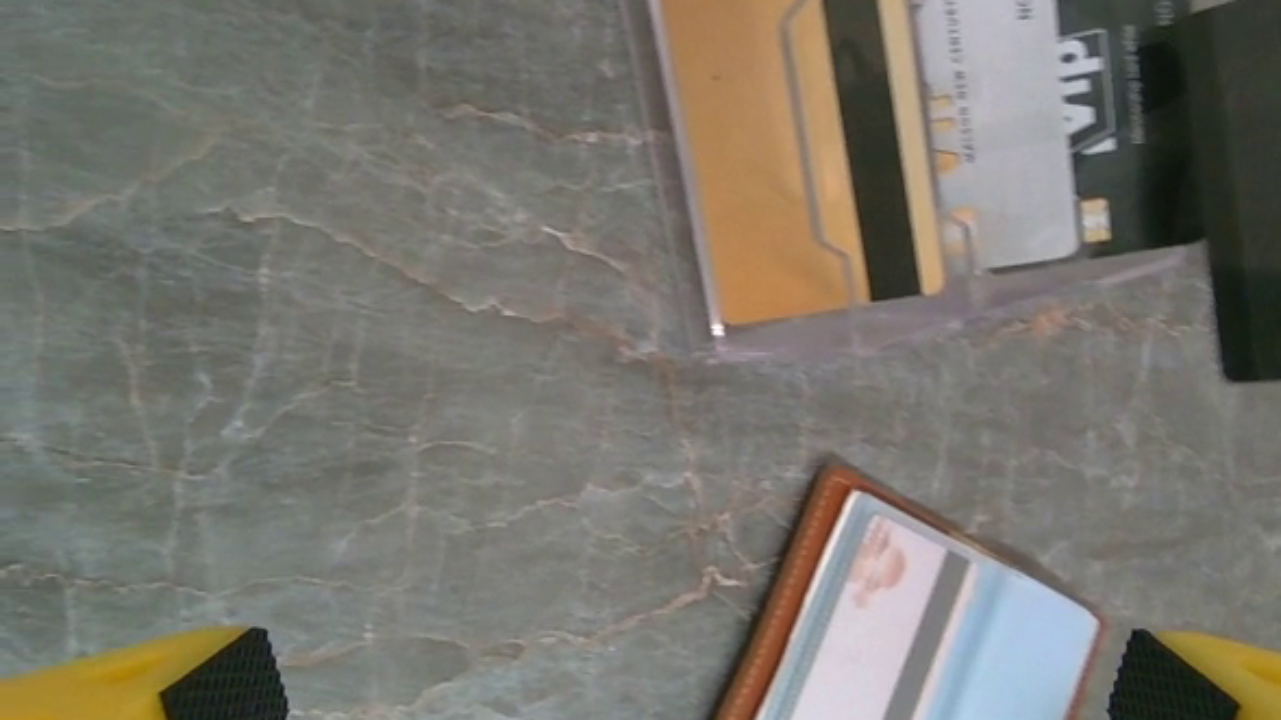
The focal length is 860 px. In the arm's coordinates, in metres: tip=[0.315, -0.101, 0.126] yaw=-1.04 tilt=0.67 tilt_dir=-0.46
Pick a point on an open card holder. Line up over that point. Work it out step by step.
Open card holder: at (914, 703)
Where the gripper would land: (416, 470)
Gap right in the picture ≈ 0.143 m
Gap up in the picture ≈ -0.092 m
Picture right, in the arm's axes = (cos(yaw), sin(yaw)) = (cos(-1.04), sin(-1.04)) = (0.506, -0.862)
Picture up, in the arm's axes = (-sin(yaw), cos(yaw)) = (0.862, 0.506)
Move = gap right × picture right + gap up × picture up = 0.143 × (0.506, -0.862) + (-0.092) × (0.862, 0.506) = (-0.007, -0.170) m
New position = tip + move = (0.315, -0.101) + (-0.007, -0.170) = (0.308, -0.271) m
Distance to move = √((-0.007)² + (-0.170)²) = 0.170 m
Lined up already (within 0.02 m)? 0.170 ≥ 0.02, so no
